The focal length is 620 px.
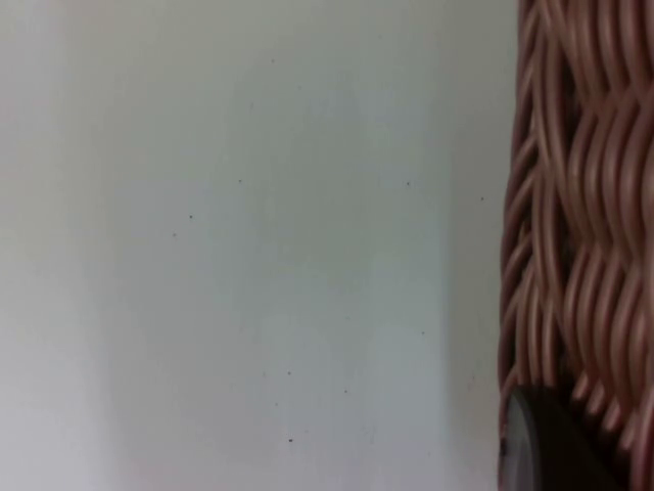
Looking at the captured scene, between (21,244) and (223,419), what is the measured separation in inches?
3.59

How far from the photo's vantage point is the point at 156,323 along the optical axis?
0.218m

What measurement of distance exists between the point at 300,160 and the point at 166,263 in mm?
61

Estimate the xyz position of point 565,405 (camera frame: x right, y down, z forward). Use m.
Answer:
(0.049, 0.031, 0.132)

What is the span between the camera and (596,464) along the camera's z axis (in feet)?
0.363

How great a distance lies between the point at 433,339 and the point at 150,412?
11.4cm

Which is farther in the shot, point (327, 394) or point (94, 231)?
point (327, 394)

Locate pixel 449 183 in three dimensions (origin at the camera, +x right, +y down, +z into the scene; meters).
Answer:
(0.048, -0.030, 0.255)

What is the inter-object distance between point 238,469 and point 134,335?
64 millimetres

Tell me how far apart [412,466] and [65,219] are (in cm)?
16.5

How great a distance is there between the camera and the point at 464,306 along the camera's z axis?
263 mm

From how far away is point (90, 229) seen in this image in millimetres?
208

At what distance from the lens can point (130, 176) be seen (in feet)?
0.692

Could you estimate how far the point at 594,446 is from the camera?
119mm

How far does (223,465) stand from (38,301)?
0.087m

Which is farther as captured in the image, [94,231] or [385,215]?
[385,215]

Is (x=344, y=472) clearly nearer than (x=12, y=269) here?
No

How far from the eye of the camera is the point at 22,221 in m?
0.200

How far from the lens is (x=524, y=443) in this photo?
118 millimetres

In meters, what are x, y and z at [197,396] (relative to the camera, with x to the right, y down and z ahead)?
(-0.048, 0.050, 0.226)

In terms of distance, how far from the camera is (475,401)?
270 millimetres
